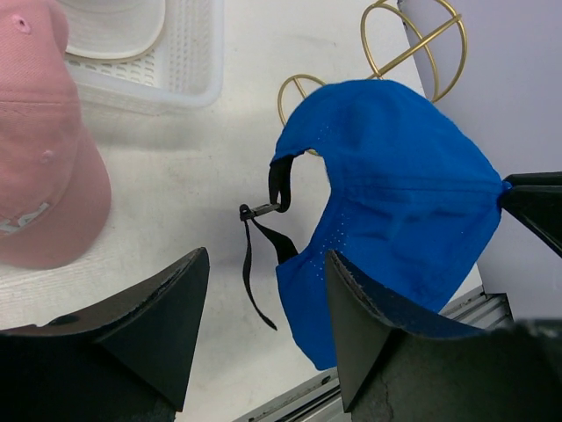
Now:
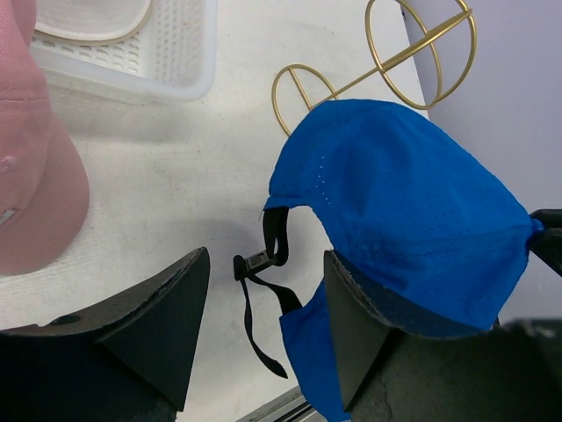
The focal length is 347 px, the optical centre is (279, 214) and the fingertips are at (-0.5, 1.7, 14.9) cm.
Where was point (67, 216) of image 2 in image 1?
[92, 214]
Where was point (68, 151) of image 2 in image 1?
[93, 154]
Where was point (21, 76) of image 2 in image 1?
[58, 82]
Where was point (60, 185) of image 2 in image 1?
[86, 184]
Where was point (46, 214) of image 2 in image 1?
[74, 210]
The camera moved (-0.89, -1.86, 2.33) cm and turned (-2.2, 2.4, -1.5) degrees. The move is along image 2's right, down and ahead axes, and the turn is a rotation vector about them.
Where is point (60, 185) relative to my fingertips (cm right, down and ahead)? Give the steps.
In image 1: (86, 184)
Lens distortion: small
With the camera's turn undone = (86, 184) rotated by (2.2, -2.4, 1.5) degrees = (67, 164)
Shift in y = 164 − 185 = -21 px
Pixels from centre = 164 − 214 = -50 px
Depth = (focal length × move down − pixels from centre × move ahead) ÷ shift = (347 × (-1.86) − (-50) × 2.33) ÷ (-21) = (-645.42 − (-116.5)) ÷ (-21) = -528.92 ÷ (-21) = 25.2 cm
Right of the camera ≈ -16.1 cm
Down from the camera ≈ -2.2 cm
From the fingertips = (right, down, depth) − fingertips = (-16.1, -2.2, 25.2) − (-0.5, 1.7, 14.9) = (-15.6, -3.9, 10.3) cm
Would closing now pinch that exact spot? no
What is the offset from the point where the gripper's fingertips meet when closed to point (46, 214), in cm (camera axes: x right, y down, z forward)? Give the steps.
In image 1: (74, 210)
Lens distortion: small
With the camera's turn undone = (74, 210) rotated by (2.2, -2.4, 1.5) degrees = (54, 191)
Shift in y = 191 − 214 = -23 px
Pixels from centre = 191 − 214 = -23 px
Depth = (focal length × move down − pixels from centre × move ahead) ÷ shift = (347 × (-1.86) − (-23) × 2.33) ÷ (-23) = (-645.42 − (-53.59)) ÷ (-23) = -591.83 ÷ (-23) = 25.7 cm
Right of the camera ≈ -17.5 cm
Down from the camera ≈ -0.1 cm
From the fingertips = (right, down, depth) − fingertips = (-17.5, -0.1, 25.7) − (-0.5, 1.7, 14.9) = (-17.0, -1.8, 10.8) cm
Would closing now pinch that exact spot? no
